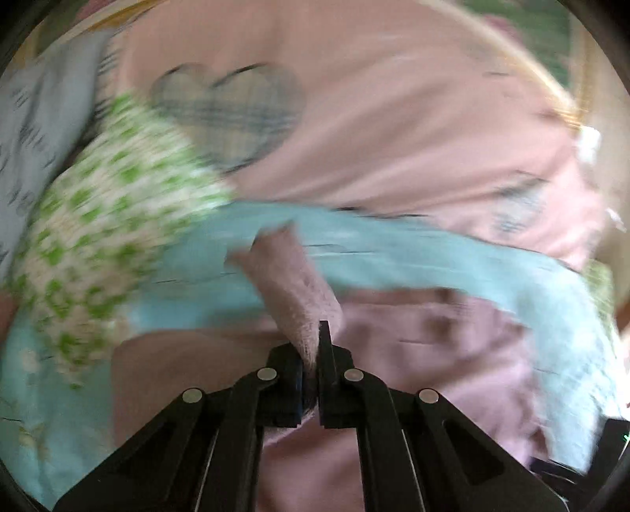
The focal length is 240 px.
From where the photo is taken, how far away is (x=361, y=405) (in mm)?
68

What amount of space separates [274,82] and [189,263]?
246 mm

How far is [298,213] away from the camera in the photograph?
32.8cm

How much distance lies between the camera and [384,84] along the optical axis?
0.251 metres

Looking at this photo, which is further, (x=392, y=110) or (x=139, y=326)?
(x=392, y=110)

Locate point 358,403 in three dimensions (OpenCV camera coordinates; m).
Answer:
(0.016, 0.048, 0.071)

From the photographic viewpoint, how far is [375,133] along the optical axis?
0.281 m

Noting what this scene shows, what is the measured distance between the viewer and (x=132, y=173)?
0.676ft

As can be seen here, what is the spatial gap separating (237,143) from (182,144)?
71mm

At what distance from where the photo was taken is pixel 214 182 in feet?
0.945

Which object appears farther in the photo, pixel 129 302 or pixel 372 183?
pixel 372 183

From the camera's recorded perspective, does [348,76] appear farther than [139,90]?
Yes

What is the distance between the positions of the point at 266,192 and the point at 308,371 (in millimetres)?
278

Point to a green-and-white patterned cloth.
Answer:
(98,220)

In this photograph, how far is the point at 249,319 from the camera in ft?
0.769

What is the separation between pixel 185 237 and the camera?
27.0cm

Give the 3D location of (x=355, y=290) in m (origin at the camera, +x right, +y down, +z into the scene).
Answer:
(0.051, 0.032, 0.273)

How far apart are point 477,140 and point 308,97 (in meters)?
0.255
